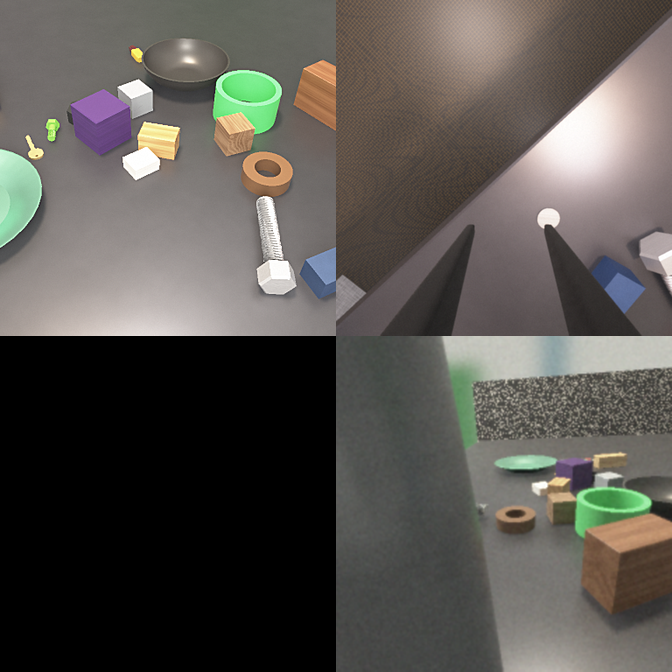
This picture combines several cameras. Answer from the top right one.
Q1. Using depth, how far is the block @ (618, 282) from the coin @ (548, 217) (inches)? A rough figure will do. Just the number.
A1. 3

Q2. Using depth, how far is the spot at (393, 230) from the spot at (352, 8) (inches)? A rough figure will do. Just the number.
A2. 31

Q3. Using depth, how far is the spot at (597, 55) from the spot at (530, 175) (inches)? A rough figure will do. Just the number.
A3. 31

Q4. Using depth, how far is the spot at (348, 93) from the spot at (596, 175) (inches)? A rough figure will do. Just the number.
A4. 37

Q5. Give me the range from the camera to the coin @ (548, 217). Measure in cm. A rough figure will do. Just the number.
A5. 22

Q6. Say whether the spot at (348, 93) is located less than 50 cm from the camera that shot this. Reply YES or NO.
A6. NO

